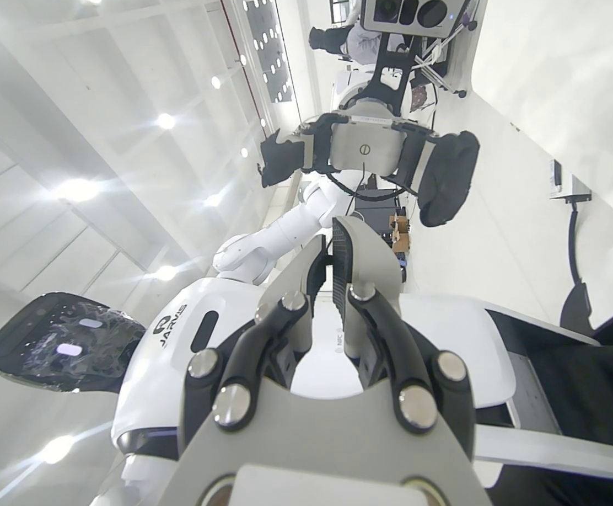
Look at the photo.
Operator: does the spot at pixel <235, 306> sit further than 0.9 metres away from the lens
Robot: no
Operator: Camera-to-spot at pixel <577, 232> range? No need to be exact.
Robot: 1.0 metres or so.
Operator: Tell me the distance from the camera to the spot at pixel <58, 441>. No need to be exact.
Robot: Maybe 3.7 metres.
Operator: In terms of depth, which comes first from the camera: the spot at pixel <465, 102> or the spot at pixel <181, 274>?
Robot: The spot at pixel <465, 102> is nearer the lens.
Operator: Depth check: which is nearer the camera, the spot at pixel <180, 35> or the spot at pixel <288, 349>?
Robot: The spot at pixel <288, 349> sits closer.
